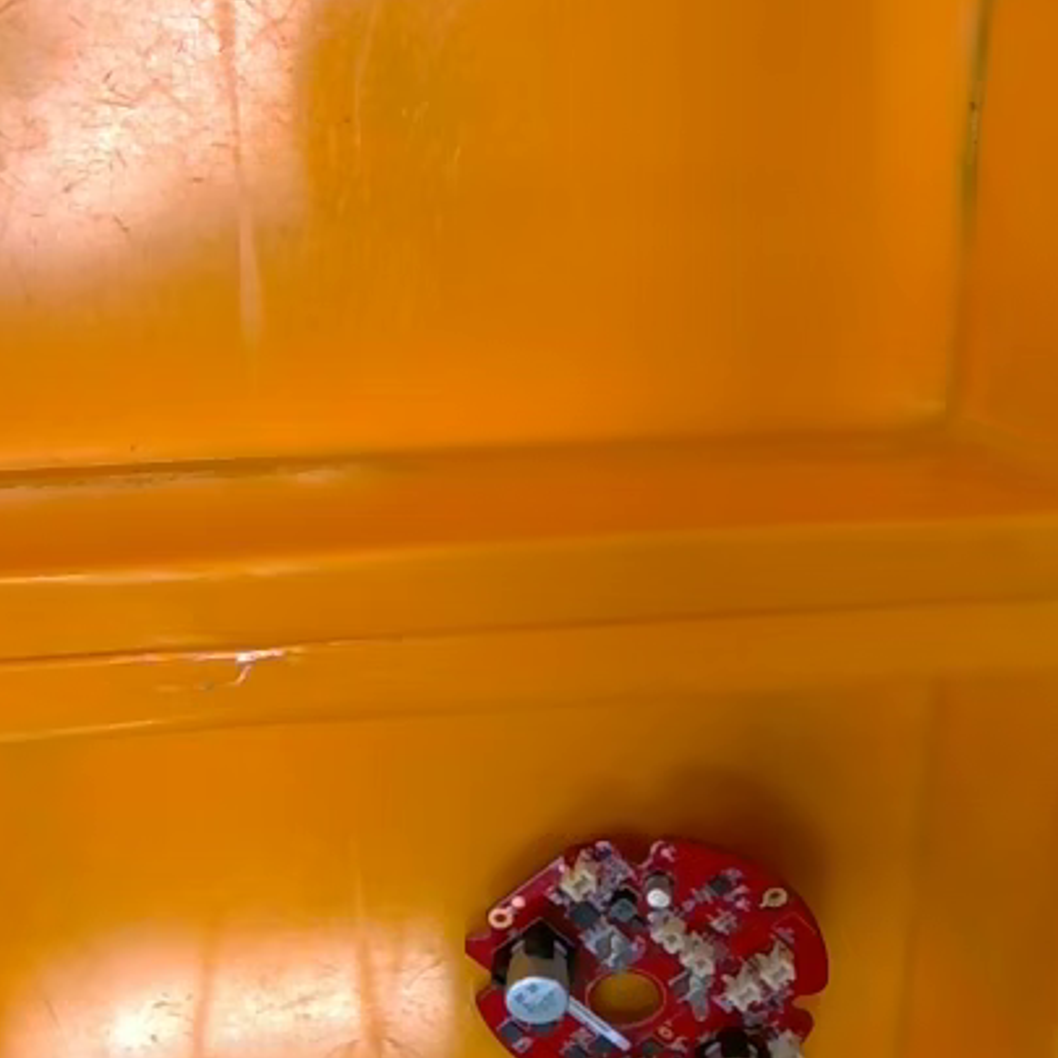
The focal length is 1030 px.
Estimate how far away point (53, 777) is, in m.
0.243
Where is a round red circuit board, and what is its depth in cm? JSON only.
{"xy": [706, 941], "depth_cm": 26.1}
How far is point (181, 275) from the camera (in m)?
0.210
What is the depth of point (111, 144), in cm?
20.0
